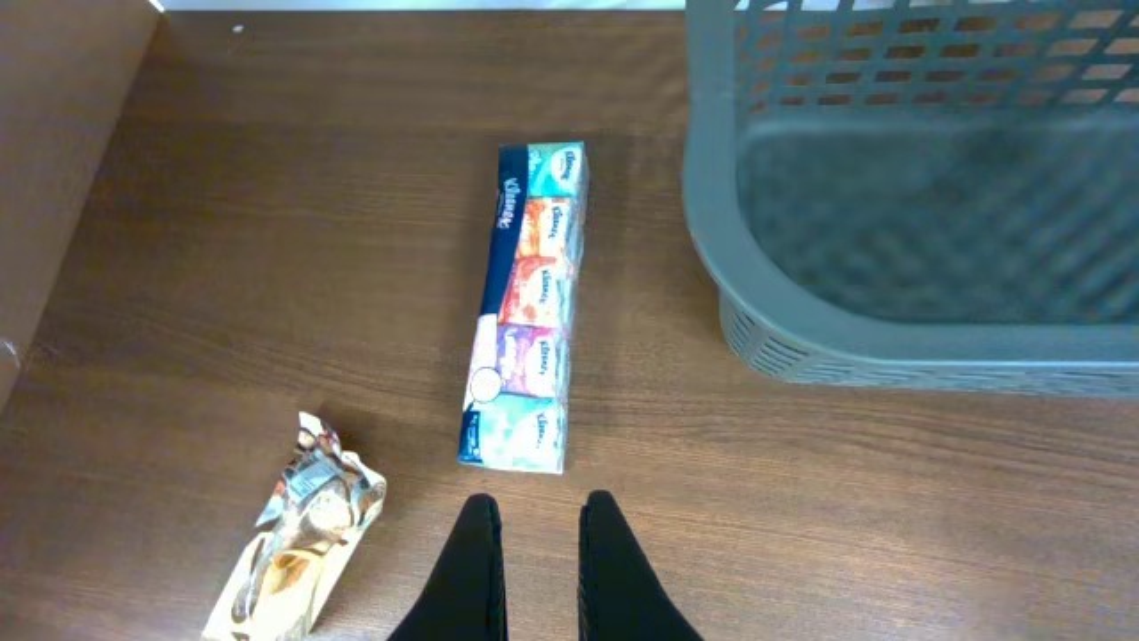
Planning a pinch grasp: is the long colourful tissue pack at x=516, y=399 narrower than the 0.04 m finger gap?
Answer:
No
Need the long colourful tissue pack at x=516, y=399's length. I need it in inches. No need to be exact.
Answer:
About 10 in
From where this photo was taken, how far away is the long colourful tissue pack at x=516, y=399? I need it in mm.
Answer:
About 427 mm
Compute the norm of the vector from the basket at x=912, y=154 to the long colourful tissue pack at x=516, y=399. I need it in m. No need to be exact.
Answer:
About 0.38 m
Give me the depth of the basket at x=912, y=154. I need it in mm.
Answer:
About 471 mm
